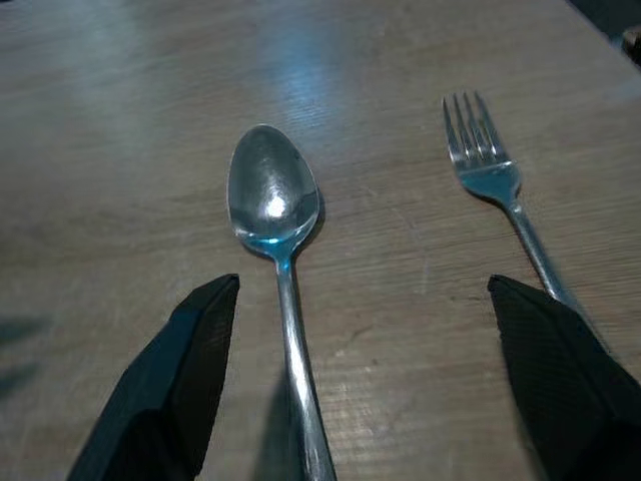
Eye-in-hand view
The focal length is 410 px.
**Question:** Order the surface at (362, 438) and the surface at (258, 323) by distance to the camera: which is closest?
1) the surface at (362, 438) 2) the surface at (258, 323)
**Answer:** 1) the surface at (362, 438)

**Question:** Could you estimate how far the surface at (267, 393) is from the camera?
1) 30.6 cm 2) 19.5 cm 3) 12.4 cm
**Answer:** 3) 12.4 cm

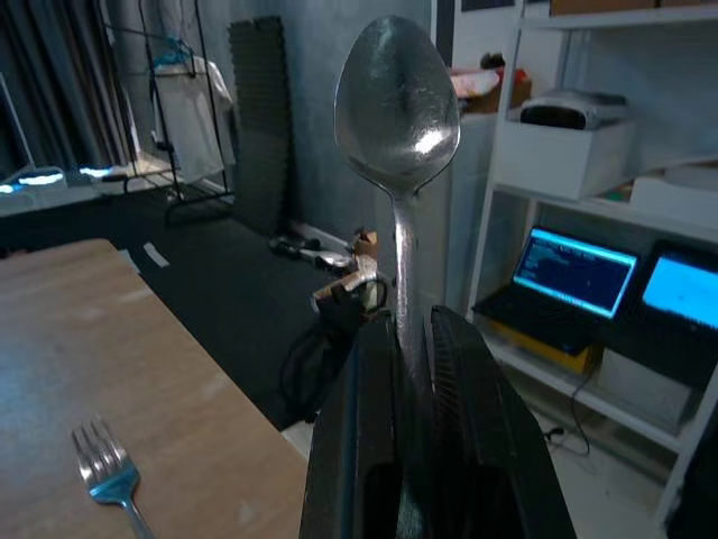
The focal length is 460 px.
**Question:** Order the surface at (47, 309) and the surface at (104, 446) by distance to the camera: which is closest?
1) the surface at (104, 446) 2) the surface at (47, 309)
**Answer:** 1) the surface at (104, 446)

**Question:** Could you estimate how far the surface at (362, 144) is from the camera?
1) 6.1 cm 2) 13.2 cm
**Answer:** 2) 13.2 cm

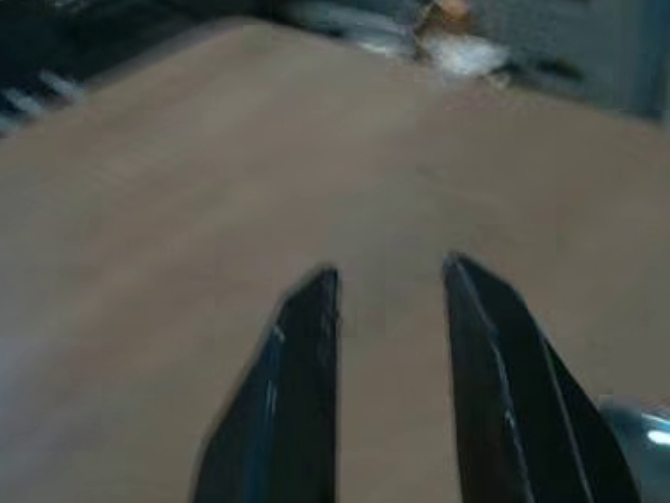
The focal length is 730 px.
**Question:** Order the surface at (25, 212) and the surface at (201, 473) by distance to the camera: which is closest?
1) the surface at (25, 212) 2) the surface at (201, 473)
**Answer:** 2) the surface at (201, 473)

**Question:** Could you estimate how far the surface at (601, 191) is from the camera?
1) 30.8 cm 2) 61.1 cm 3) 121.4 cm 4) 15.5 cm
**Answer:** 1) 30.8 cm

